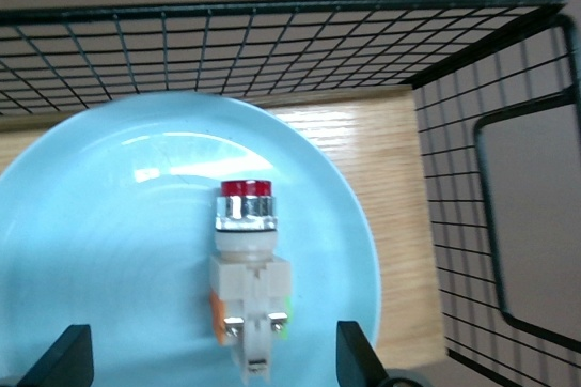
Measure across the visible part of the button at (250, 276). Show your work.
Actual span: about 9.0 cm
Edge pixels: (250, 180), (250, 375)
Span in the image = 375 - 180 = 195 px
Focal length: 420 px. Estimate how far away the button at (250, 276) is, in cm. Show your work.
Depth = focal length * actual span / span in the image = 420 * 9.0 / 195 = 19.4 cm
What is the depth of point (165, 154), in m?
0.216
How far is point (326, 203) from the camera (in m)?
0.223
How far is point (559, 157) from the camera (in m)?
0.433
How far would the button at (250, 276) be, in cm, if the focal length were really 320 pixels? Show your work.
Depth = focal length * actual span / span in the image = 320 * 9.0 / 195 = 14.8 cm
